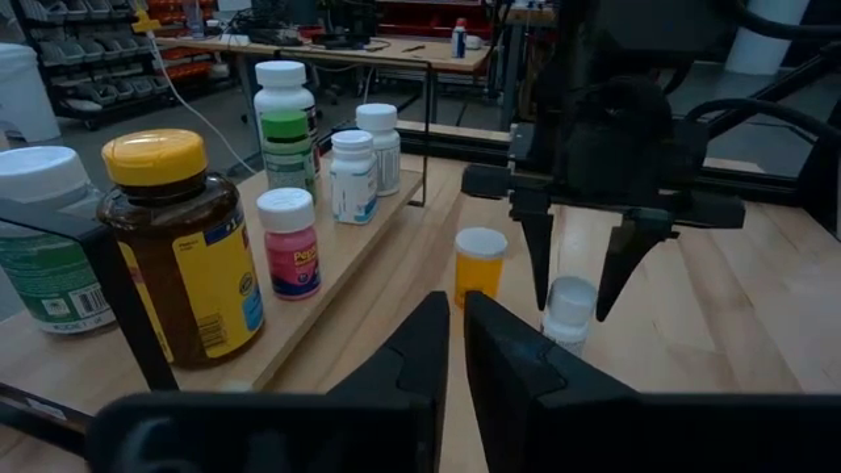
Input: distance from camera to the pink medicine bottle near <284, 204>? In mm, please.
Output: 292
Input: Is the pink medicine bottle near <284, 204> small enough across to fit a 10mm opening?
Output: No.
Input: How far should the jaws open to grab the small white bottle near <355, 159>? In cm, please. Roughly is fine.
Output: 4
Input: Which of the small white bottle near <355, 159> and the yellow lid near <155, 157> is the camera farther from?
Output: small white bottle
